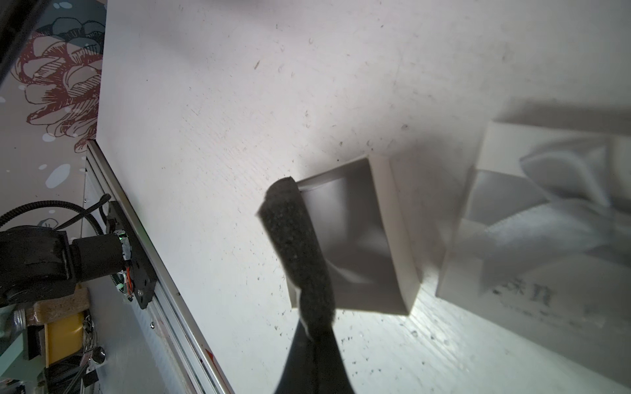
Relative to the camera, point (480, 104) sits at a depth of 0.106m.
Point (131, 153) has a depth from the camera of 0.368m.
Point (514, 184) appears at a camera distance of 0.081m.
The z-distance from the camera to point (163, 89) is 0.289m.
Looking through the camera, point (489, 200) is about 0.086m away.
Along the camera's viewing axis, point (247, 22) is 0.192m out.
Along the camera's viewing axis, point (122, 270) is 0.367m out.
